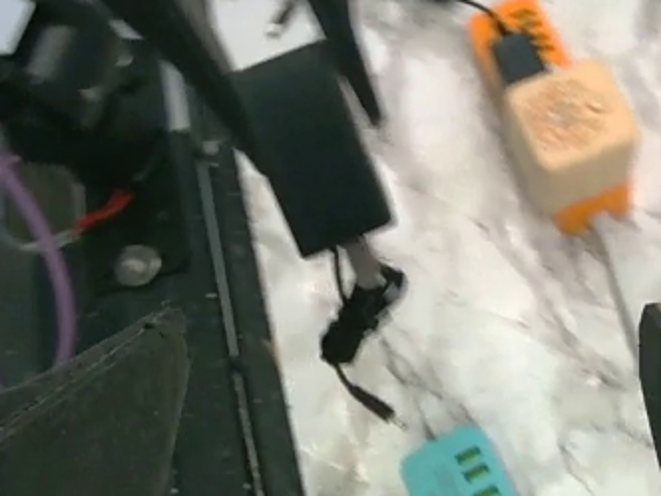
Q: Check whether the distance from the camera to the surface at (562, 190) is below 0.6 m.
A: Yep
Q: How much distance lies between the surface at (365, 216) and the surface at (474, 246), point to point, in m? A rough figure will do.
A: 0.29 m
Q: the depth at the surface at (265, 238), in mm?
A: 528 mm
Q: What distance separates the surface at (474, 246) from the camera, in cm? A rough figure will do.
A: 48 cm
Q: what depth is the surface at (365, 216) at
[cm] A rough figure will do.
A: 20 cm
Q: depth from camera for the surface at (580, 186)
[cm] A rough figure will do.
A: 40 cm
